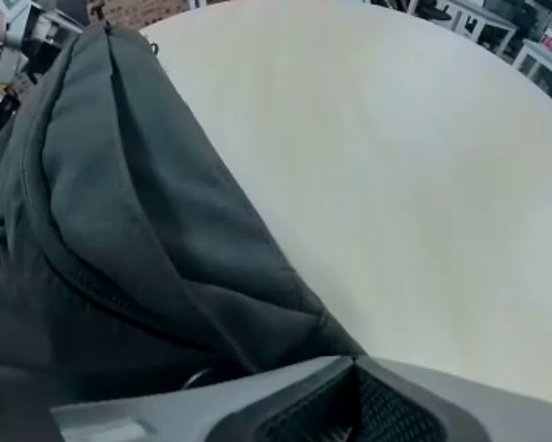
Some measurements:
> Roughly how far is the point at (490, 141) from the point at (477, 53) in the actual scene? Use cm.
39.5 cm.
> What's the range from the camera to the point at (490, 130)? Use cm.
21.2 cm.
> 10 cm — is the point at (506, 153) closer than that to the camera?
No.
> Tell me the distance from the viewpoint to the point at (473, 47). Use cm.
38.0 cm.
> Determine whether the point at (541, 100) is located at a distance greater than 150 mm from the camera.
Yes.
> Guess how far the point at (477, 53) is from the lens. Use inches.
14.2 in.
